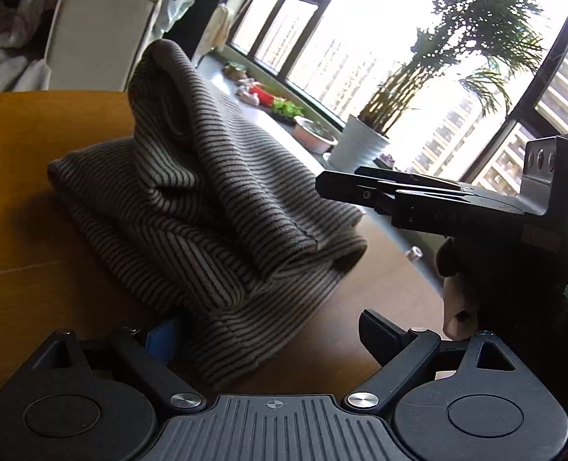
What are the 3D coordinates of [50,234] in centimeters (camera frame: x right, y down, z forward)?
(-14.8, 0.1, 15.0)

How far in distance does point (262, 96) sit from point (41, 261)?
2510 millimetres

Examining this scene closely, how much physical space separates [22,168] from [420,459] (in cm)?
27.9

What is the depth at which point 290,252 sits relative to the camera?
14.9cm

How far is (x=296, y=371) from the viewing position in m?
0.176

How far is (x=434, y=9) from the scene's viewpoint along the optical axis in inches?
55.00

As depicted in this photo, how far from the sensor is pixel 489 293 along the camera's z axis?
153 millimetres

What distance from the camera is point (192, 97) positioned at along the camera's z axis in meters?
0.144

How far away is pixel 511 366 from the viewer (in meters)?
0.063

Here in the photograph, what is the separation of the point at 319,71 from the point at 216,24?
55.08 inches

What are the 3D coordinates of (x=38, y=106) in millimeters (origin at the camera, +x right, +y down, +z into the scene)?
(-262, -138, 224)

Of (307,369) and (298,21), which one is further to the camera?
(298,21)

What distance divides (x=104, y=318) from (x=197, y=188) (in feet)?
0.289

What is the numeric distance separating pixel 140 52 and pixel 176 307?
0.724 metres

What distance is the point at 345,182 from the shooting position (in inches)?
7.28

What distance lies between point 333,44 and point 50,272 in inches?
111.09

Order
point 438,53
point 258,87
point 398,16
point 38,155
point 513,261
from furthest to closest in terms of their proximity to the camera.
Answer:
point 258,87, point 398,16, point 438,53, point 38,155, point 513,261

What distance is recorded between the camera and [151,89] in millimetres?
149

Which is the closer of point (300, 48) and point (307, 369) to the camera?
point (307, 369)

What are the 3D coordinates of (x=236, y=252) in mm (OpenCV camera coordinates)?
(-24, 11, 153)

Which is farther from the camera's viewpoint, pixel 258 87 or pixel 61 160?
pixel 258 87

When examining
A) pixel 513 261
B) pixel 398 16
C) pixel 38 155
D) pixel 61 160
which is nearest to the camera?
pixel 513 261

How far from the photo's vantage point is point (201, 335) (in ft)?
0.469
